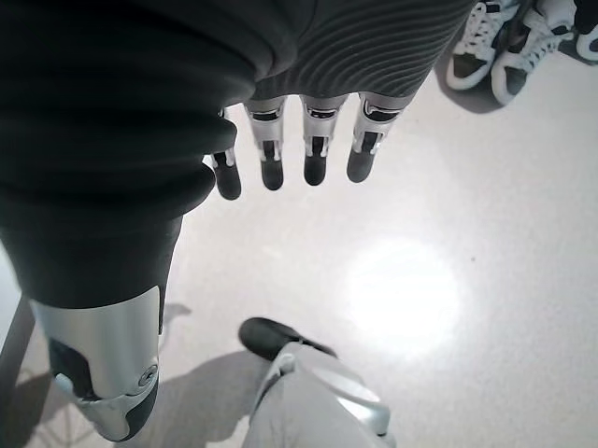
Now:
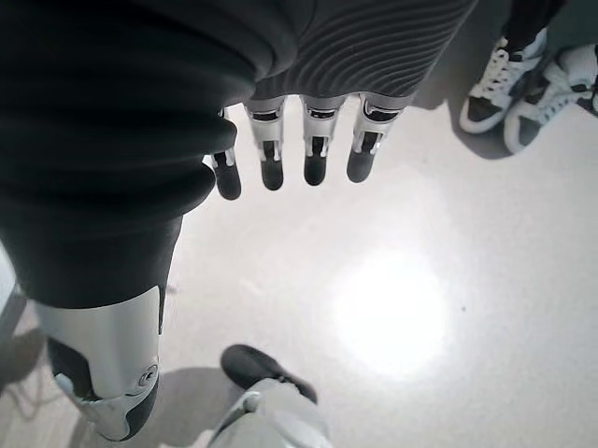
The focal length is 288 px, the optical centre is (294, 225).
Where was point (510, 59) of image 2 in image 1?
[488, 10]
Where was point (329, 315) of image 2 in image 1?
[340, 279]
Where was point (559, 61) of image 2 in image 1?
[536, 6]
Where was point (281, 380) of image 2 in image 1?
[302, 343]
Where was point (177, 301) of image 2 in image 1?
[189, 283]
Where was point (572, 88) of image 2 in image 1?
[553, 31]
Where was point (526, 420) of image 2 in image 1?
[549, 360]
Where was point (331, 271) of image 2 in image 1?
[337, 237]
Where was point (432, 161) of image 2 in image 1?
[424, 121]
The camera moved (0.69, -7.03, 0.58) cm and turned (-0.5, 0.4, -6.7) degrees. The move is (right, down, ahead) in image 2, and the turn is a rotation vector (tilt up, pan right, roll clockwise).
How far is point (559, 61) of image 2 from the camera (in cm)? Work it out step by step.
Match in image 1: (536, 6)
Lens distortion: small
Corrected for the turn = (536, 6) rotated by (0.5, -0.4, 6.7) degrees = (558, 33)
Parallax in y = 33 - 61 = -28 px
Pixels from centre = 33 - 225 = -192 px
Depth = (focal length × move down - pixels from centre × move ahead) / parallax = (288 × (-7.03) - (-192) × 0.58) / (-28) = (-2024.64 - (-111.36)) / (-28) = -1913.28 / (-28) = 68.3 cm
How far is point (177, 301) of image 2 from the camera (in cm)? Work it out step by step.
Match in image 1: (189, 283)
Lens distortion: small
Corrected for the turn = (189, 283) rotated by (0.5, -0.4, 6.7) degrees = (181, 268)
Parallax in y = 268 - 301 = -33 px
Pixels from centre = 268 - 225 = 43 px
Depth = (focal length × move down - pixels from centre × move ahead) / parallax = (288 × (-7.03) - 43 × 0.58) / (-33) = (-2024.64 - 24.94) / (-33) = -2049.58 / (-33) = 62.1 cm
